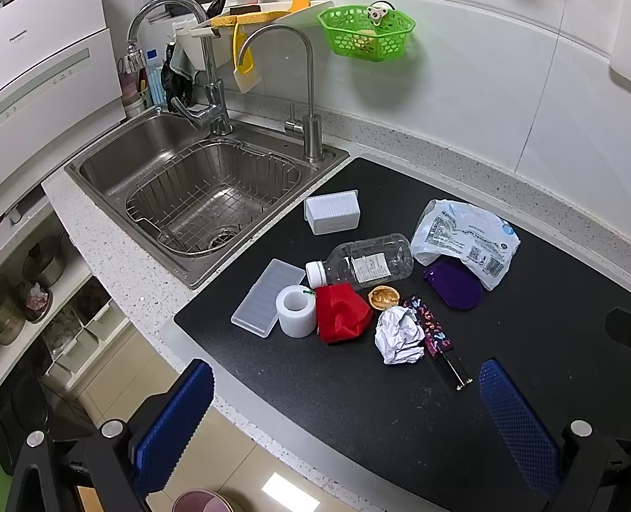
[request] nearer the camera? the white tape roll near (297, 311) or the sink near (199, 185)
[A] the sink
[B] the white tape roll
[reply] [B]
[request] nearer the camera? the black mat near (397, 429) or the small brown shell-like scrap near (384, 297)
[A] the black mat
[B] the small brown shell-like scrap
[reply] [A]
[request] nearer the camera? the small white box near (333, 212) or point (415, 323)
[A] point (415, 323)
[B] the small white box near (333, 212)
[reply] [A]
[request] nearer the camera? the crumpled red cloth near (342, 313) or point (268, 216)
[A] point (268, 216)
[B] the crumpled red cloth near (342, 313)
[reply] [B]
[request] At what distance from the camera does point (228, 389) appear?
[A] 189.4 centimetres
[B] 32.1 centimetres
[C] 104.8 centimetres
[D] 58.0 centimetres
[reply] [B]
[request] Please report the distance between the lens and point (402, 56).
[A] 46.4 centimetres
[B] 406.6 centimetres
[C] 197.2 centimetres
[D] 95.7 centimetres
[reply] [A]
